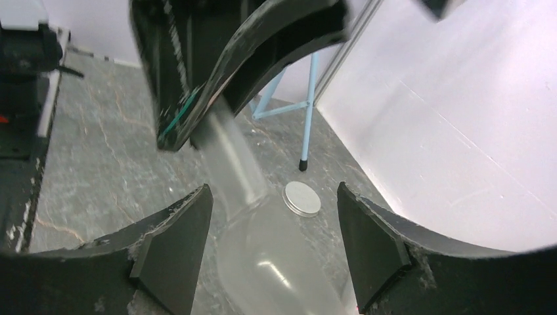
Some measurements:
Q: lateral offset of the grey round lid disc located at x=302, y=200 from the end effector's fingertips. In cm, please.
Right by 5.2 centimetres.
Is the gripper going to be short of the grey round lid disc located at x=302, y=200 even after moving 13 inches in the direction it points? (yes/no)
No.
